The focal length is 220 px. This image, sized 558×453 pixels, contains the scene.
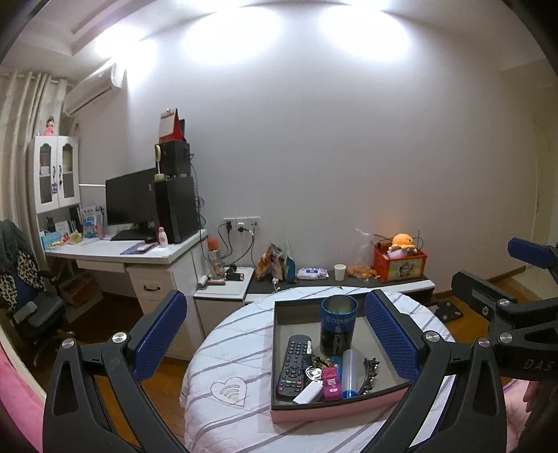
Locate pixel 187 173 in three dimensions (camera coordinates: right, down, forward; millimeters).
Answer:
(-548, -354, 1259)

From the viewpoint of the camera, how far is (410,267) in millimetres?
1179

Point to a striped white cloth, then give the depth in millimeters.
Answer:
(230, 348), 407 millimeters

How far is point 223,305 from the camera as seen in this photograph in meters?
1.147

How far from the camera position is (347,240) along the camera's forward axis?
4.563ft

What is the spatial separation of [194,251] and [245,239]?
36.8 cm

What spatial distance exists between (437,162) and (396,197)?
47.8 cm

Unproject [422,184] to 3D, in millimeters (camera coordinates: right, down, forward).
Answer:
(1070, -319, 1251)

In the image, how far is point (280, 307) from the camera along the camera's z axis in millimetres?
489

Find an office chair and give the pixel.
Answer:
(24, 296)

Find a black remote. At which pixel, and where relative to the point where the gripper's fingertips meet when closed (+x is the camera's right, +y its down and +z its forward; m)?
[292, 362], offset (0.036, 0.215, 0.213)

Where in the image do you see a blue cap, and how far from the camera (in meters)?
(349, 394), 0.246 meters

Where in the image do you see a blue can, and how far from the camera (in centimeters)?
(338, 323), 33.7 centimeters

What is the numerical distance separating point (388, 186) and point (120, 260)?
1713 millimetres

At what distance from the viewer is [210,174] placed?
1.372 meters

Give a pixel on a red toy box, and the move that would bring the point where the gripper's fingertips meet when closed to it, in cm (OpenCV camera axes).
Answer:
(399, 266), offset (80.1, 20.5, 105.4)

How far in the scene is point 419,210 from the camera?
129.2 cm

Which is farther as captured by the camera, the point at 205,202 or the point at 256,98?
the point at 205,202

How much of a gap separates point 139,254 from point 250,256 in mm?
748

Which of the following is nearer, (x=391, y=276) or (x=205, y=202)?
(x=391, y=276)

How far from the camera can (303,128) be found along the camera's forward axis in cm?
125.3

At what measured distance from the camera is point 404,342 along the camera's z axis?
0.215 ft

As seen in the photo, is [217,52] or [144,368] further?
[217,52]
